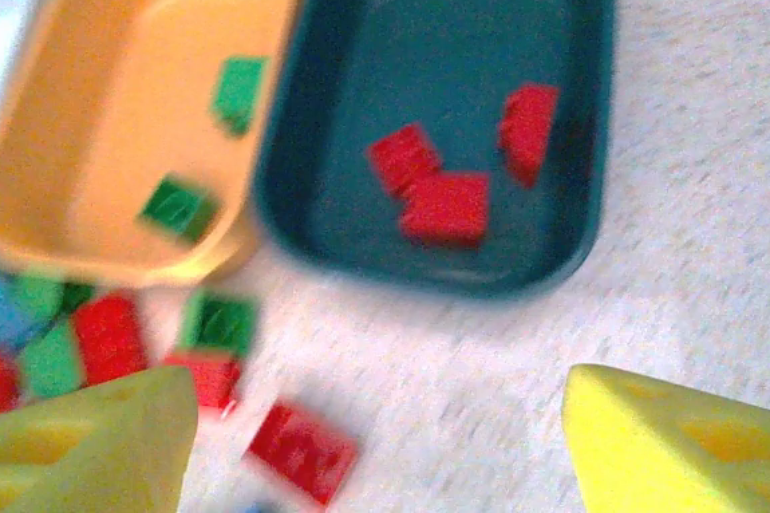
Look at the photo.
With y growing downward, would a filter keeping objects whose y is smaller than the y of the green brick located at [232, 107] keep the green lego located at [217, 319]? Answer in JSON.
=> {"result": "no"}
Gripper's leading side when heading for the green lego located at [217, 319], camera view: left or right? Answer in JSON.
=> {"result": "left"}
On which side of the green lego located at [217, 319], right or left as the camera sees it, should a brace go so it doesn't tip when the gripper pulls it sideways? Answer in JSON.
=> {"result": "right"}
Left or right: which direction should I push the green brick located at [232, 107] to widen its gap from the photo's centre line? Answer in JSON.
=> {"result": "left"}
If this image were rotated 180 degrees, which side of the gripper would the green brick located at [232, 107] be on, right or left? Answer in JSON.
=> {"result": "right"}
